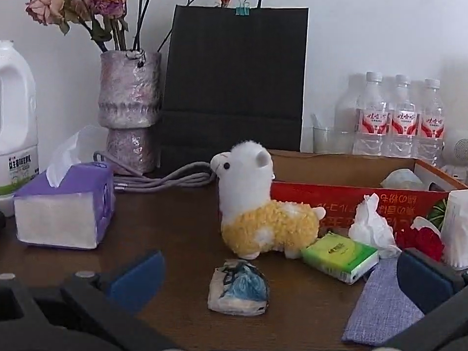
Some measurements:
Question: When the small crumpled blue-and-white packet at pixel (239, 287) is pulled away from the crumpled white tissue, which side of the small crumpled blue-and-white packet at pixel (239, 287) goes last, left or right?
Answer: right

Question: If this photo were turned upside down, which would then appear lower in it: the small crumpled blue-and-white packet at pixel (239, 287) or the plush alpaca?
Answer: the plush alpaca

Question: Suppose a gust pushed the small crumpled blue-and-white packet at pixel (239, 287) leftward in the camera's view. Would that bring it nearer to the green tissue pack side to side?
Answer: no

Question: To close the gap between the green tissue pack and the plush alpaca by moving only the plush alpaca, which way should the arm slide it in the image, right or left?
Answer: right

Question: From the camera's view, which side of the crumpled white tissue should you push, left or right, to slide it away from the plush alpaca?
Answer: left

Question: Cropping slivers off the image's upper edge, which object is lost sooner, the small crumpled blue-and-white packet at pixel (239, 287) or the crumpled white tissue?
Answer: the crumpled white tissue

